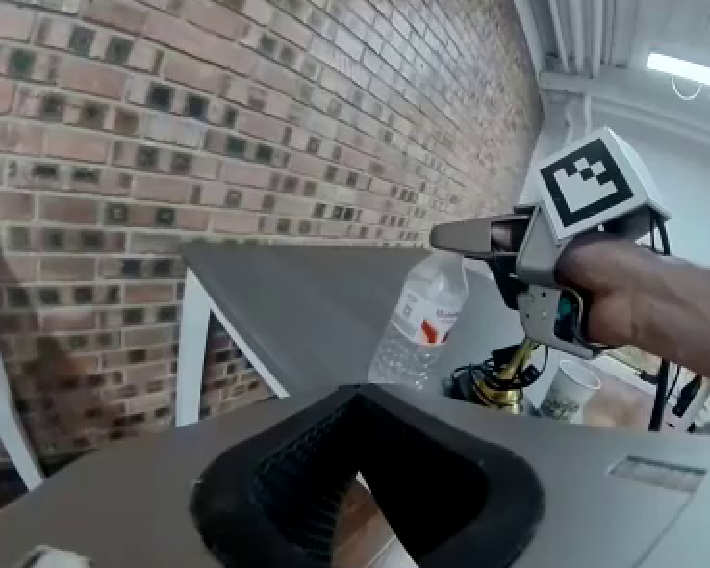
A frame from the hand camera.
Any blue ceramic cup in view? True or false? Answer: false
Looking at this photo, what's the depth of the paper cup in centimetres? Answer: ~38.1 cm
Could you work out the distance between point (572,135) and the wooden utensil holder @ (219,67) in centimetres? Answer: I can't see the wooden utensil holder here.
